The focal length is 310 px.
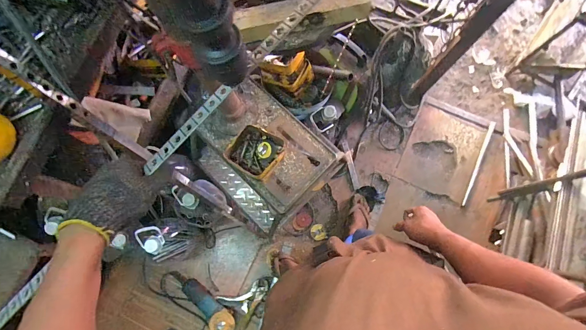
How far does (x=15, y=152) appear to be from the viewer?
57.2cm

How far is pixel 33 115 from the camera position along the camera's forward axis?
0.59 m

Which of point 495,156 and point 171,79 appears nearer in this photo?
point 171,79

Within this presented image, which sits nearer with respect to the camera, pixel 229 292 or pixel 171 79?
pixel 171 79

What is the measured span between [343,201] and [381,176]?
200mm

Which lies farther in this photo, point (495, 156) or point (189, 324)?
point (495, 156)

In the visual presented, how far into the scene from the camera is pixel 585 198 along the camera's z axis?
902mm

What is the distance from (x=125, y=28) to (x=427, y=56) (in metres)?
1.02

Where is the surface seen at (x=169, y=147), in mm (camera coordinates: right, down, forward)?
(-163, -23, 406)

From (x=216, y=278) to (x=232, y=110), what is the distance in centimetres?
73.4

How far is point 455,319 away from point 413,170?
3.975ft

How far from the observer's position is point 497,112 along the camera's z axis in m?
1.43

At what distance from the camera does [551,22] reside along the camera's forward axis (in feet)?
4.51

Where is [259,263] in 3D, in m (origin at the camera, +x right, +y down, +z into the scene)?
(-0.135, 0.402, 1.249)

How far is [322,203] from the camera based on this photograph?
1.30 metres

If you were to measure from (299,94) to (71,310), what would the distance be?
2.670ft

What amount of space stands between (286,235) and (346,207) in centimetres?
28.4

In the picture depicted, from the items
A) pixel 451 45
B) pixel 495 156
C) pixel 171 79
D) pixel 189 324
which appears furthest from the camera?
pixel 495 156

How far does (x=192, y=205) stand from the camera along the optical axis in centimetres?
94.2

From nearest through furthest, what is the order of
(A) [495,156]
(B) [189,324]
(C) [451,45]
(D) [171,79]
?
(D) [171,79]
(C) [451,45]
(B) [189,324]
(A) [495,156]

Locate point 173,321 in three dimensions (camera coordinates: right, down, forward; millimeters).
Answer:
(-456, 598, 1175)

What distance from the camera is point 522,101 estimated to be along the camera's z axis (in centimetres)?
143.8

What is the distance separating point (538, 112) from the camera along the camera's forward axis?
4.615ft
